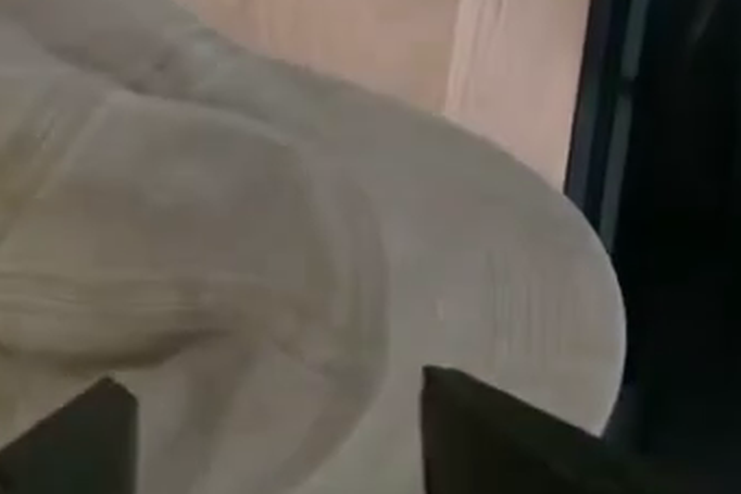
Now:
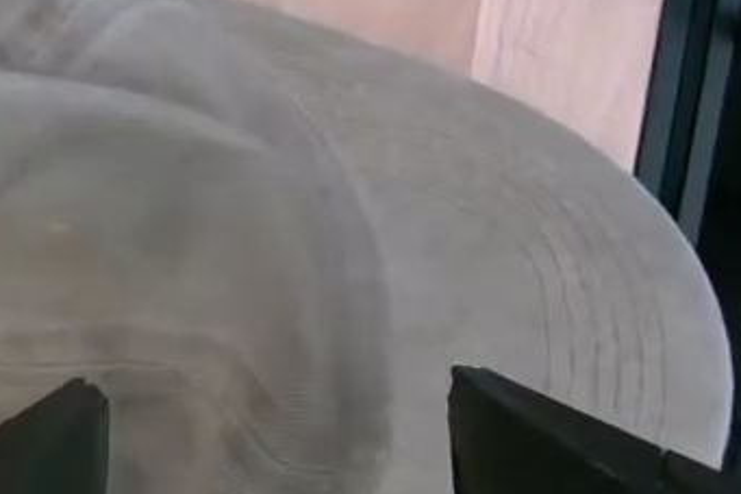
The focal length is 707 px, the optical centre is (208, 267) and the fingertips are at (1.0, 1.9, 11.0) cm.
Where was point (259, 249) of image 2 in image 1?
[293, 227]
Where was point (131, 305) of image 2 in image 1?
[207, 264]
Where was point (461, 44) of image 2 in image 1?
[437, 91]
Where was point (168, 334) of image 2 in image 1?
[226, 288]
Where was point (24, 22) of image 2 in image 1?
[154, 68]
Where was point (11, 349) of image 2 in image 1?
[120, 294]
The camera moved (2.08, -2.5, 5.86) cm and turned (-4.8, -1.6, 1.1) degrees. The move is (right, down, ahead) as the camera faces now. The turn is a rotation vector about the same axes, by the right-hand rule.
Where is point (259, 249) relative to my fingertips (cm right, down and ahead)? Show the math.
Match in image 1: (293, 227)
Lens distortion: small
With the camera's turn undone = (293, 227) rotated by (4.8, 1.6, -1.1) degrees = (313, 165)
Shift in y = 165 - 249 = -84 px
Pixels from centre = 165 - 267 = -102 px
Depth = (focal length * move down - pixels from centre * move ahead) / shift = (707 * (-2.5) - (-102) * 5.86) / (-84) = (-1767.5 - (-597.72)) / (-84) = -1169.78 / (-84) = 13.9 cm
Right of the camera = (x - centre x) * depth / focal length = (259 - 208) * 13.9 / 707 = 1.0 cm
Down from the camera = (y - centre y) * depth / focal length = (249 - 267) * 13.9 / 707 = -0.4 cm
From the fingertips = (right, down, depth) - fingertips = (1.0, -0.4, 13.9) - (1.0, 1.9, 11.0) = (0.0, -2.3, 2.9) cm
Between the fingers? no
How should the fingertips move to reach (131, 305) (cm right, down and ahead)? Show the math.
Match in image 1: (207, 264)
Lens distortion: small
With the camera's turn undone = (207, 264) rotated by (4.8, 1.6, -1.1) degrees = (226, 204)
Shift in y = 204 - 305 = -101 px
Pixels from centre = 204 - 267 = -63 px
Depth = (focal length * move down - pixels from centre * move ahead) / shift = (707 * (-2.5) - (-63) * 5.86) / (-101) = (-1767.5 - (-369.18)) / (-101) = -1398.32 / (-101) = 13.8 cm
Right of the camera = (x - centre x) * depth / focal length = (131 - 208) * 13.8 / 707 = -1.5 cm
Down from the camera = (y - centre y) * depth / focal length = (305 - 267) * 13.8 / 707 = 0.7 cm
From the fingertips = (right, down, depth) - fingertips = (-1.5, 0.7, 13.8) - (1.0, 1.9, 11.0) = (-2.5, -1.2, 2.8) cm
Between the fingers? no
